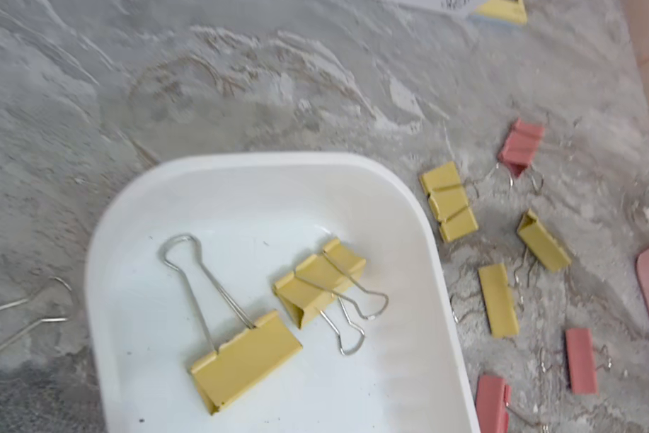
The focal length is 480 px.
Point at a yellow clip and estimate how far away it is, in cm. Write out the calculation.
Position in the image: (537, 237)
Endpoints: (522, 218), (562, 268)
Size in the image = √((562 - 522)² + (268 - 218)²) = 64 px
True size ≈ 5.4 cm
Depth = focal length × true size / size in the image = 480 × 5.4 / 64 = 40.5 cm
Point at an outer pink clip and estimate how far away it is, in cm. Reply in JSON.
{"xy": [575, 337], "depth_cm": 39.8}
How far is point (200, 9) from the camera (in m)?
0.27
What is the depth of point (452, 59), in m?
0.39
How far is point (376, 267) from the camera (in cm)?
27.5
